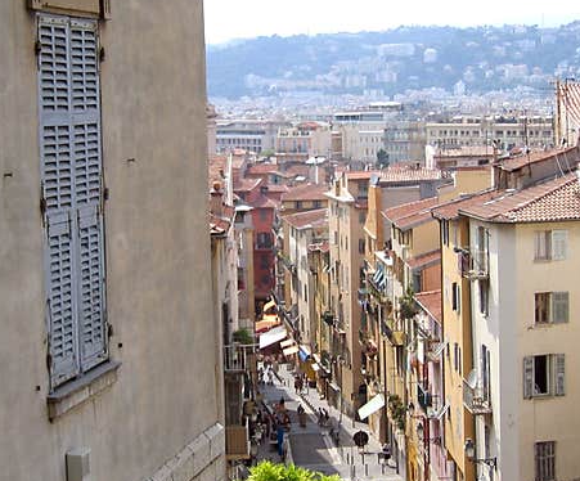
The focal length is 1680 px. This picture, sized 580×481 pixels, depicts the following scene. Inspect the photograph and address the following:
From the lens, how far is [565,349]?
151 feet

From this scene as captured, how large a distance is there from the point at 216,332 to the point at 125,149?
321cm

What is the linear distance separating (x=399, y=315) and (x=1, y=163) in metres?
59.2

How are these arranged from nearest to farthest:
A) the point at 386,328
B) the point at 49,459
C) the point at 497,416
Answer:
1. the point at 49,459
2. the point at 497,416
3. the point at 386,328

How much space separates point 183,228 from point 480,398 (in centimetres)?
3708

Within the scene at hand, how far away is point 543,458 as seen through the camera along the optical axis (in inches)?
1830

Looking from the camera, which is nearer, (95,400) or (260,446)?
(95,400)

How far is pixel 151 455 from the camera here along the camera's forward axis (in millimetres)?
11668

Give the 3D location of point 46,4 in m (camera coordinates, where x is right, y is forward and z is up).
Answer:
(-1.38, 9.51, 1.34)

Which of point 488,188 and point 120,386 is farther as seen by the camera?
point 488,188

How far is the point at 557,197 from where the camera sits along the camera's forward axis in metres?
46.8

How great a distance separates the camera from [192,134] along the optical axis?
42.5ft

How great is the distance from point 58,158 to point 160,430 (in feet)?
9.32

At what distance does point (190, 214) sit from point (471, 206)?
37.5m

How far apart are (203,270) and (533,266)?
33.3 meters

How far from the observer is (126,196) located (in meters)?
11.1

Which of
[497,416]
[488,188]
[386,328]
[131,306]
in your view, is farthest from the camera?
[386,328]

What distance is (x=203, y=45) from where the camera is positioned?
13.4 meters

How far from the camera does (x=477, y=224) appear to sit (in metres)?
48.2

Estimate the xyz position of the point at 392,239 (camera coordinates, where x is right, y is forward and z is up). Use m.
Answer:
(4.35, 71.34, 0.03)

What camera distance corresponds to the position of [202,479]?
43.0 feet

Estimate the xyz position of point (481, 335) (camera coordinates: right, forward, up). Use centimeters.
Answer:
(559, 4922, -276)

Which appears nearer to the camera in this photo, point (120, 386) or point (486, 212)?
point (120, 386)
